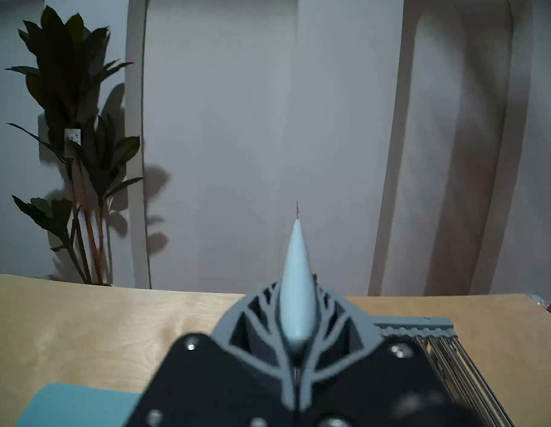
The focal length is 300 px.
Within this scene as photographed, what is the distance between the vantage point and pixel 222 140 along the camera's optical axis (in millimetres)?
1596

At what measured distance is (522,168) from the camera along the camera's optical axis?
1.45 meters

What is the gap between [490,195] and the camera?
66.50 inches

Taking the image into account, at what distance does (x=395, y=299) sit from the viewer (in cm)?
58.1

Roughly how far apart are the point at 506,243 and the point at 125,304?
193.3cm

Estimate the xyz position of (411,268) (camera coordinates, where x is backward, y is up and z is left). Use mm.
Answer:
(-1813, -358, -860)

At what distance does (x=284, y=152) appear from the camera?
146.2 cm

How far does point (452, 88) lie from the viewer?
1.53 m

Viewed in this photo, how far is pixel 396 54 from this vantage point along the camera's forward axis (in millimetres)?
1315

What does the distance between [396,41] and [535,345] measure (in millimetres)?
1384

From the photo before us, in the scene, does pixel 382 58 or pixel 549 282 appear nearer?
pixel 382 58

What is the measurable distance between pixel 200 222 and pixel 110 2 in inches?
47.52

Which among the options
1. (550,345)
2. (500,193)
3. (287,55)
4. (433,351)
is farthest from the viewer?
(500,193)

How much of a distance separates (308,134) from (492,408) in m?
1.31

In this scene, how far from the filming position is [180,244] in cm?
175.7

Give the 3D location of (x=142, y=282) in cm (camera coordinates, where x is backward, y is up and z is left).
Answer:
(-169.8, -39.8, 77.2)

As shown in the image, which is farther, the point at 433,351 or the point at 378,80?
the point at 378,80

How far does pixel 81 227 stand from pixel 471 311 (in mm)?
1681

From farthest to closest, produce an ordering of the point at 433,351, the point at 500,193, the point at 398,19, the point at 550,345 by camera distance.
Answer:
the point at 500,193
the point at 398,19
the point at 550,345
the point at 433,351

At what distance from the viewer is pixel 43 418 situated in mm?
283

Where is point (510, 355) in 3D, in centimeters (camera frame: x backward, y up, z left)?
(-41.0, -23.6, -38.1)

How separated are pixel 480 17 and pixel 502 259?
144.5 centimetres
